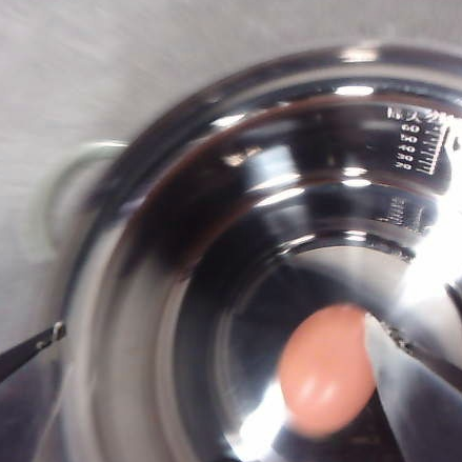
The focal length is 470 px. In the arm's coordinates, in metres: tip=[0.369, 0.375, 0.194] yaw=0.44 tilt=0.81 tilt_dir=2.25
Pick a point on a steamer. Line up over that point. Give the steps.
Steamer: at (192, 308)
Where the gripper would land: (286, 398)
Gap right in the picture: about -0.041 m
Gap up in the picture: about 0.039 m
Picture right, in the arm's axes = (cos(yaw), sin(yaw)) = (cos(0.44), sin(0.44)) = (0.905, 0.426)
Picture up, in the arm's axes = (-sin(yaw), cos(yaw)) = (-0.426, 0.905)
Move = gap right * picture right + gap up * picture up = -0.041 * (0.905, 0.426) + 0.039 * (-0.426, 0.905) = (-0.054, 0.018) m
Target = tip + move = (0.369, 0.375) + (-0.054, 0.018) = (0.315, 0.393) m
Distance to move = sqrt((-0.054)^2 + 0.018^2) = 0.057 m
Lined up before moving (within 0.02 m)? 0.057 >= 0.02, so no
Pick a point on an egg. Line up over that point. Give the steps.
Egg: at (328, 369)
Where the gripper would land: (286, 398)
Gap right in the picture: about 0.028 m
Gap up in the picture: about 0.002 m
Picture right, in the arm's axes = (cos(yaw), sin(yaw)) = (cos(0.44), sin(0.44)) = (0.905, 0.426)
Picture up, in the arm's axes = (-sin(yaw), cos(yaw)) = (-0.426, 0.905)
Move = gap right * picture right + gap up * picture up = 0.028 * (0.905, 0.426) + 0.002 * (-0.426, 0.905) = (0.024, 0.014) m
Target = tip + move = (0.369, 0.375) + (0.024, 0.014) = (0.393, 0.389) m
Distance to move = sqrt(0.024^2 + 0.014^2) = 0.028 m
Lined up before moving (within 0.02 m)? 0.028 >= 0.02, so no
